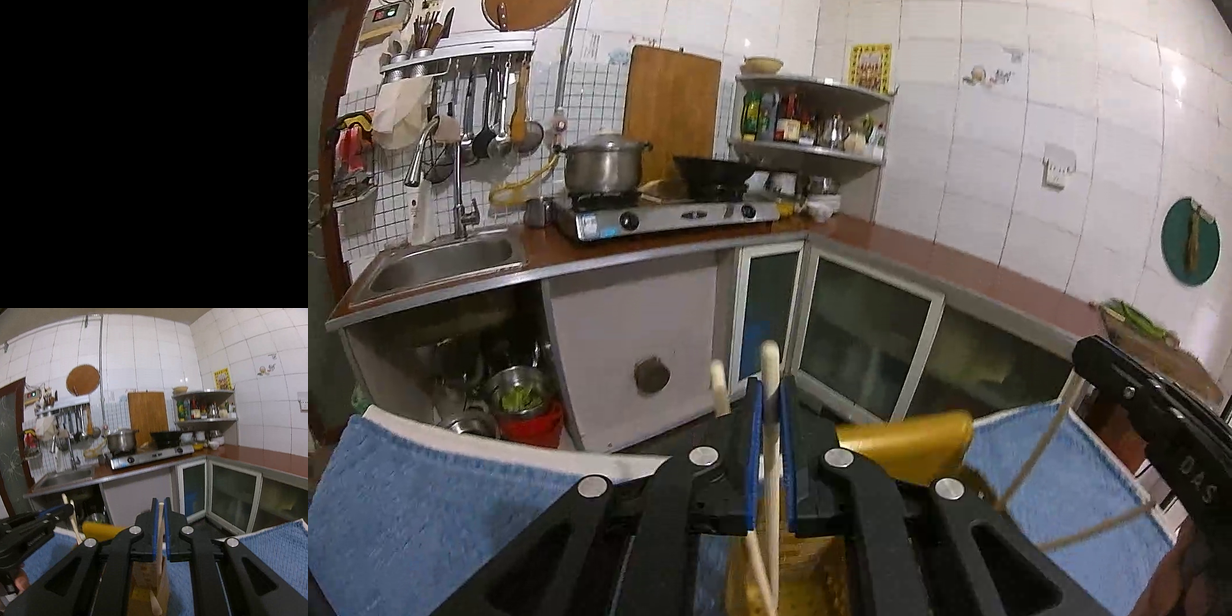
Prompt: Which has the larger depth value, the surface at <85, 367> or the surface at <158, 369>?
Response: The surface at <158, 369> is further away.

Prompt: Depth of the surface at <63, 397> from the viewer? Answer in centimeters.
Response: I'd say 118.1 cm.

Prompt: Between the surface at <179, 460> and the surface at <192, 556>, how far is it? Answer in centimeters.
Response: Somewhere around 109.7 cm.

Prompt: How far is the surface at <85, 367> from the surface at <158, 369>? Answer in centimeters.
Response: That's roughly 86.1 cm.

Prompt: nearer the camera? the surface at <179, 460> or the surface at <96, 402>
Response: The surface at <179, 460>.

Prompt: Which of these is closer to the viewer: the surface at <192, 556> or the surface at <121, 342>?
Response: The surface at <192, 556> is closer to the camera.

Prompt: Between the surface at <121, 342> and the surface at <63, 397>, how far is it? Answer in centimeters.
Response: They're about 92.9 cm apart.

